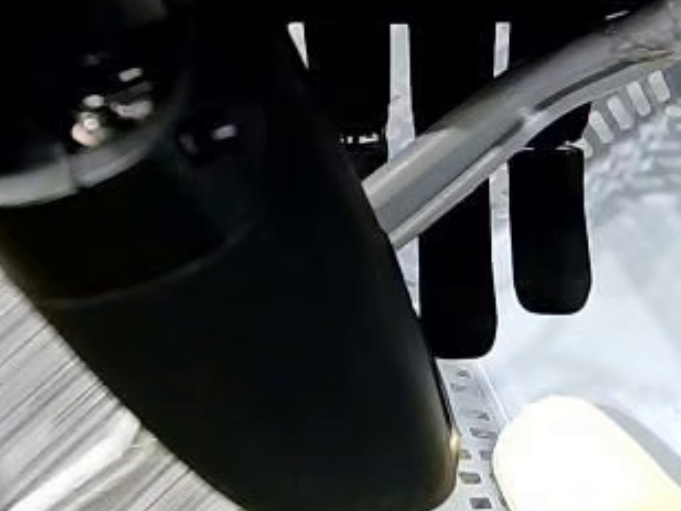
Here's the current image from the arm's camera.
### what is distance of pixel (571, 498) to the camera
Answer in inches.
13 in.

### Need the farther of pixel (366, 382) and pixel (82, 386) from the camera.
Pixel (82, 386).

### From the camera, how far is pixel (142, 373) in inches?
3 in.

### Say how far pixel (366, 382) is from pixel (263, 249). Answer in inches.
1 in.

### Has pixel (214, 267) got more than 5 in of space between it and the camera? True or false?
False.

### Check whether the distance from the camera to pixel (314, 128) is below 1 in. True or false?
False.

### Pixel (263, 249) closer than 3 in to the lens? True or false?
True.

